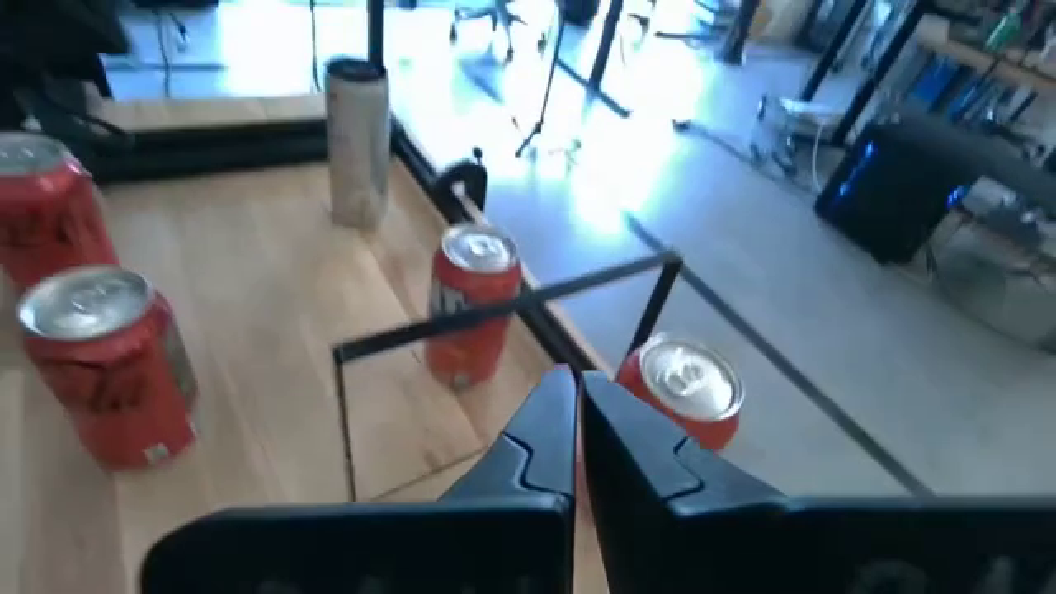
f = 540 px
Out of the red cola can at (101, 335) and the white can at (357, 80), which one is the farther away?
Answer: the white can
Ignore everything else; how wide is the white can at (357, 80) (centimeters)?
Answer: around 5.4cm
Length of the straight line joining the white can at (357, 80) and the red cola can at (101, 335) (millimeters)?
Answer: around 297mm
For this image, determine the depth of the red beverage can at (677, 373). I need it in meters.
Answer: around 0.265m
